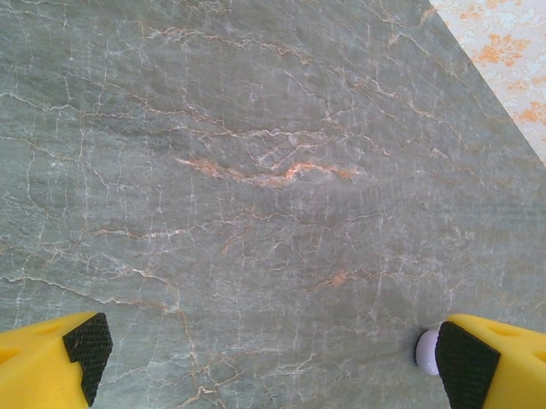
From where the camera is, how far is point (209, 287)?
9.65 inches

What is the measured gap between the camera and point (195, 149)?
0.237 meters

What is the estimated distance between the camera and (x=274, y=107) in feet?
0.897

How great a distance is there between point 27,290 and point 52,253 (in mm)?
23

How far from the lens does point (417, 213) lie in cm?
38.6

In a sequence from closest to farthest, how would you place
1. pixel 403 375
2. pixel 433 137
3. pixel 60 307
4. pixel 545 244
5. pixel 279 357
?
pixel 60 307 → pixel 279 357 → pixel 403 375 → pixel 433 137 → pixel 545 244

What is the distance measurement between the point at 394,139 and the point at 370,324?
19.7 centimetres

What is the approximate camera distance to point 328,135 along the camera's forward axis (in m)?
0.307

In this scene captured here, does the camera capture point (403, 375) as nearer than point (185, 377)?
No

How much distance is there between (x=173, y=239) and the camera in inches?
9.05

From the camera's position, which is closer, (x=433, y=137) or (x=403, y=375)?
(x=403, y=375)

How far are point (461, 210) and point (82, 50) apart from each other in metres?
0.451

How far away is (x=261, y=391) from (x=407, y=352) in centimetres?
19.8

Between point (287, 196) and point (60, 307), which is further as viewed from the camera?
point (287, 196)

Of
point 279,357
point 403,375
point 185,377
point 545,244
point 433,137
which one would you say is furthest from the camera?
point 545,244

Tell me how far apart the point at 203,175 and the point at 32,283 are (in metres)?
0.121

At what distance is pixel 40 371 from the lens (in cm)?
6.6

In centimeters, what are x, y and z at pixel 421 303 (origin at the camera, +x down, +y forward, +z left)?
(11.7, 39.5, -18.1)

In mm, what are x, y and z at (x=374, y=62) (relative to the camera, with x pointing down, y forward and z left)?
(-146, 340, -108)

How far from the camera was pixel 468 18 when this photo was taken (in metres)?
0.397

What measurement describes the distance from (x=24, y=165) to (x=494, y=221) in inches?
22.25

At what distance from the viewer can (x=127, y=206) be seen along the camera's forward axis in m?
0.213

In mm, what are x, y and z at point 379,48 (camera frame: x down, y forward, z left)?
(-161, 344, -114)
